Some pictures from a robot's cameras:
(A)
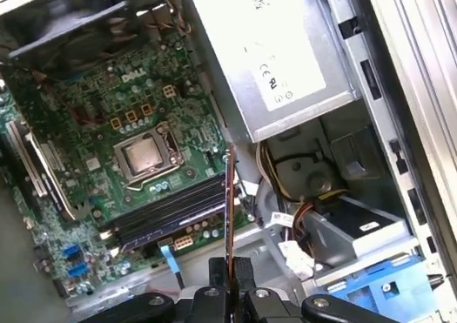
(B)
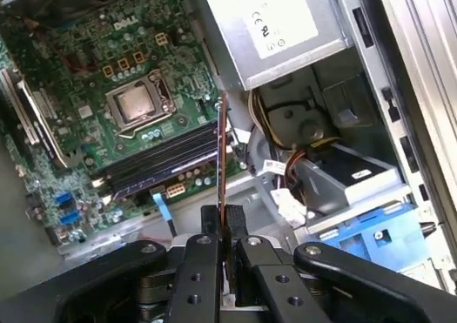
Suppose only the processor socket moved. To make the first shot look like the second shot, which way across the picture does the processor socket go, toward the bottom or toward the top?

Toward the top.

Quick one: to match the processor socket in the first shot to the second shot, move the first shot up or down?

Up.

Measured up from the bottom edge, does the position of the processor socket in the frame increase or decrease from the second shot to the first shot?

Decrease.

